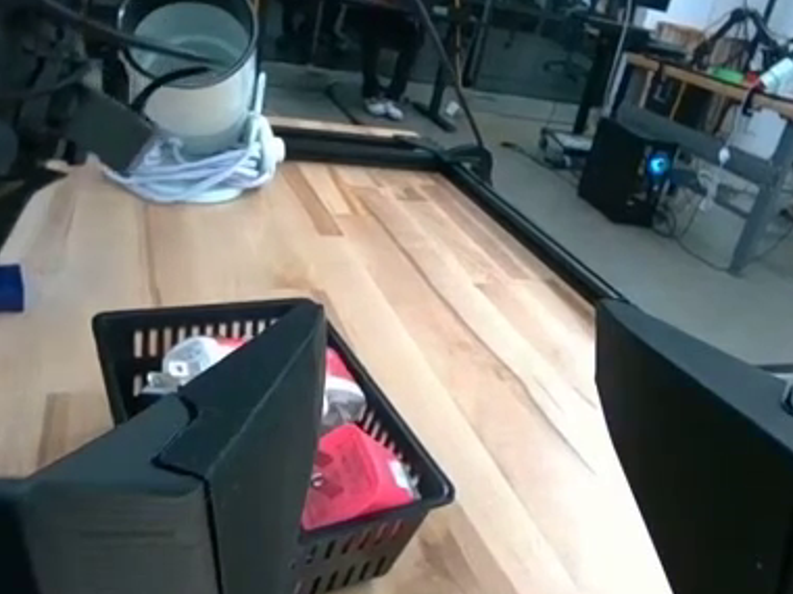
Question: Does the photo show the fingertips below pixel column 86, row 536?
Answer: No.

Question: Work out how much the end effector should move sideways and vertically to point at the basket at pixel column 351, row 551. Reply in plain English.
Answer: To line the gripper up with the basket at pixel column 351, row 551, it should move 3.3 centimetres left and 14.7 centimetres down.

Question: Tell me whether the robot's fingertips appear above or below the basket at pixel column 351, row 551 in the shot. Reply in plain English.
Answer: The robot's fingertips appear above the basket at pixel column 351, row 551 in the shot.

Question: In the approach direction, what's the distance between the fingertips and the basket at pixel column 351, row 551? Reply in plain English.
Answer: Ignoring sideways offset, the basket at pixel column 351, row 551 is ahead of the fingertips along the gripper's pointing direction by 9.9 centimetres.

